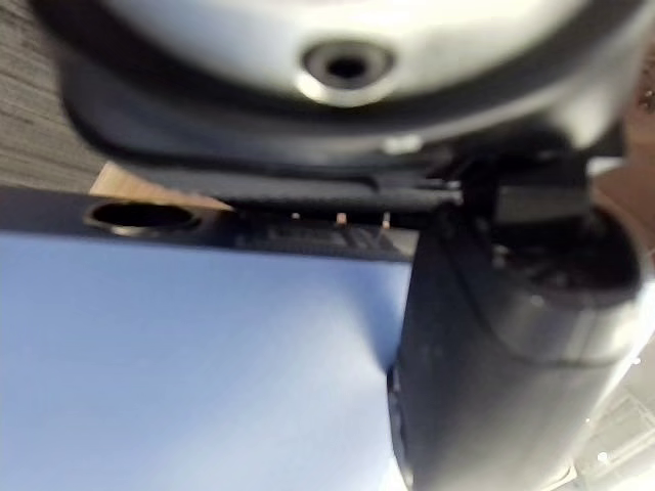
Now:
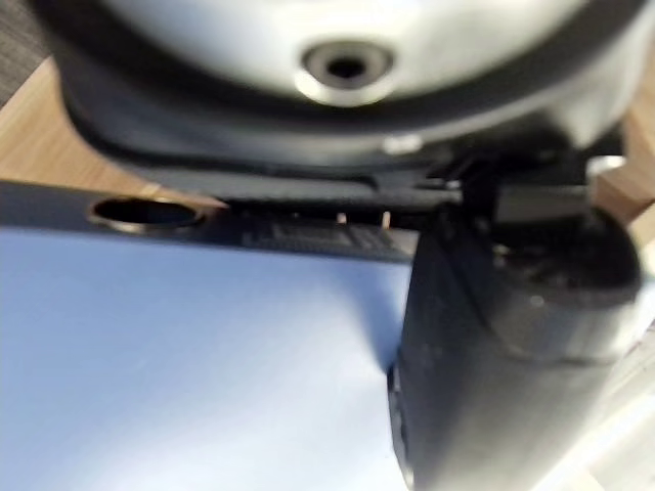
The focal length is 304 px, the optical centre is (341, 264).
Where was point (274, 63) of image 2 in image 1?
moved
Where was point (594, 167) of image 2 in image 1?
on the gripper
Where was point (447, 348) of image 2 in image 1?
on the gripper
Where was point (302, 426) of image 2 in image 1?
hidden
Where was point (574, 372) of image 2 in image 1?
on the gripper
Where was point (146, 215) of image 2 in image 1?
on the gripper
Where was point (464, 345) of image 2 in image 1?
on the gripper
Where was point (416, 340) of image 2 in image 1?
on the gripper
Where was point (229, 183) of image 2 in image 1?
on the gripper
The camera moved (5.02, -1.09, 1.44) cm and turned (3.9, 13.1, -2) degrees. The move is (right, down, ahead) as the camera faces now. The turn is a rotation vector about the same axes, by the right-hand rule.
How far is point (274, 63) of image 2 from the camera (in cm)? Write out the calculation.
Match in image 1: it moved, so can't triangulate
Estimated depth ≈ 4.5 cm
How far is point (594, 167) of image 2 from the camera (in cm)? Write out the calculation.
Match in image 1: it moves with the camera, so can't triangulate
Estimated depth ≈ 5.3 cm
